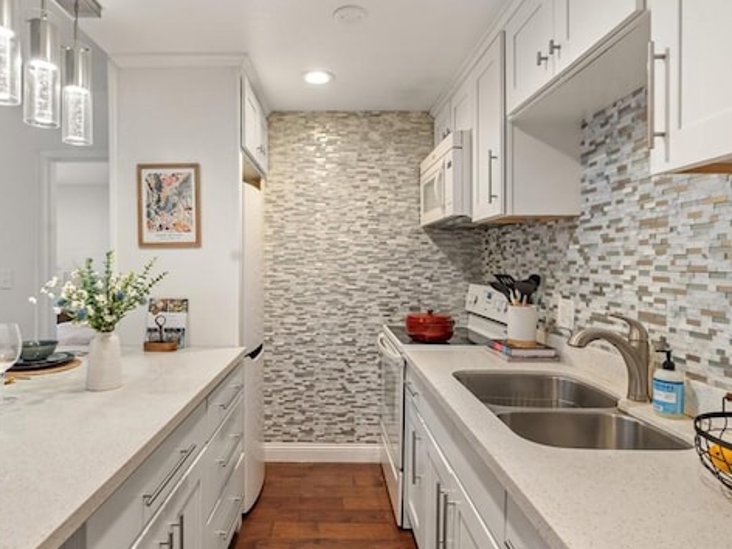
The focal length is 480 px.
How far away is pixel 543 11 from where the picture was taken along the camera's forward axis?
1.59 metres

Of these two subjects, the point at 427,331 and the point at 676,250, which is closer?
the point at 676,250

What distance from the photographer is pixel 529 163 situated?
1.99 meters

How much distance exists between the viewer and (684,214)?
1439 mm

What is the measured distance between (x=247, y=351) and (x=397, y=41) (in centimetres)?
169

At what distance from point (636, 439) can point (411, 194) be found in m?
2.18

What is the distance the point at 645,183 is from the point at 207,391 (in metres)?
1.61

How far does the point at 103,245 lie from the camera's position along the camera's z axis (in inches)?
251

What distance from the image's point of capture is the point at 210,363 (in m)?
1.98

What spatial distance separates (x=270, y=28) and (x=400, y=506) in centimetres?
233

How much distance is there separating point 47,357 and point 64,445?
0.94m

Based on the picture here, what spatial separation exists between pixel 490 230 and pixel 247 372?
68.7 inches

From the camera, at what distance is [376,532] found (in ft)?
7.84

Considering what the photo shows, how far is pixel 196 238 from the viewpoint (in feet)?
7.80

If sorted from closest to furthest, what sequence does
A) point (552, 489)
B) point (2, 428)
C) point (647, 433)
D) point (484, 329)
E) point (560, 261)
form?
point (552, 489), point (2, 428), point (647, 433), point (560, 261), point (484, 329)

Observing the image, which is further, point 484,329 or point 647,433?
point 484,329

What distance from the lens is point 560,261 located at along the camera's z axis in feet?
7.23

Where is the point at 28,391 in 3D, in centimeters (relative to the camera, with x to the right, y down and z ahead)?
(-108, 37, 145)

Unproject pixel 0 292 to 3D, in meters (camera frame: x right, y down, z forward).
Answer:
(-2.38, 0.12, 2.93)

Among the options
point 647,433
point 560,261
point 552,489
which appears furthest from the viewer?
point 560,261

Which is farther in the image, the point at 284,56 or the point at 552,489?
the point at 284,56

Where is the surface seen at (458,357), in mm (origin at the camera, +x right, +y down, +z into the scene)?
(401, 367, 2176)

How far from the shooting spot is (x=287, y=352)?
3.20 metres
